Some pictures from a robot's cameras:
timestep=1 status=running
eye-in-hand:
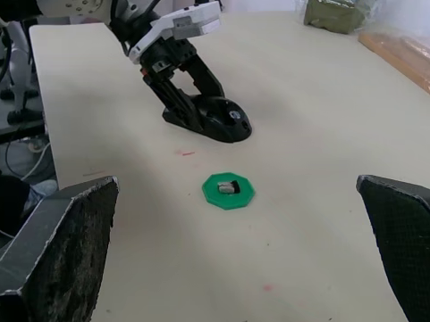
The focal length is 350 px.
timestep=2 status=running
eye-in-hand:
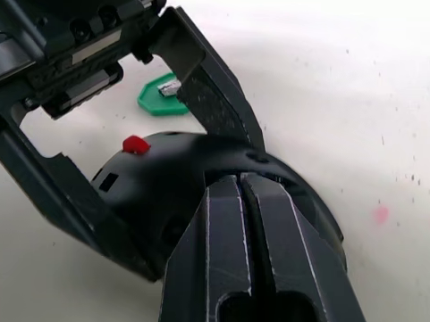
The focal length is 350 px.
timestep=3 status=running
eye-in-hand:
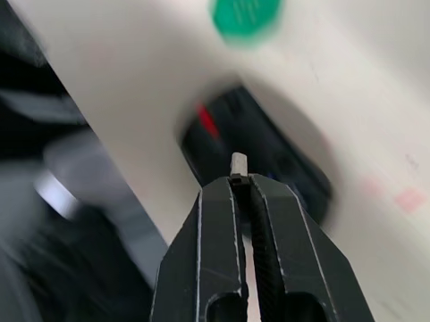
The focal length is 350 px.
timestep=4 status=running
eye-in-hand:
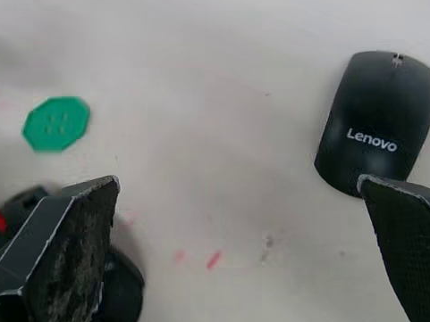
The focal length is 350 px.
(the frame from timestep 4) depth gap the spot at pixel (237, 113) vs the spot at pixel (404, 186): 146 mm
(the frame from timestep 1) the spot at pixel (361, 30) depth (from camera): 738 mm
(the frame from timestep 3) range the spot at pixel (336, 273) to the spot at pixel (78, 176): 406 mm
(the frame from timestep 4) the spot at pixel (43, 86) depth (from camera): 258 mm
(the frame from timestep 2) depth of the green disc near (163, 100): 197 mm
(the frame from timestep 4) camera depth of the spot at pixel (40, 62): 272 mm
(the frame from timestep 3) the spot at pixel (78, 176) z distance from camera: 422 mm
